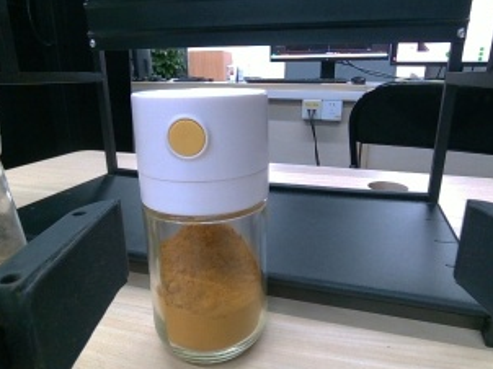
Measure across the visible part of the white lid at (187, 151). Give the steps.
Actual size ≈ 5.4 cm
Endpoints: (137, 153), (266, 150)
Size in the image = √((266 − 137)² + (153 − 150)²) = 129 px
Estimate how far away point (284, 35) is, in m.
0.341
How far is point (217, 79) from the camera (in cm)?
398.3
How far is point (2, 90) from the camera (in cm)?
132.5
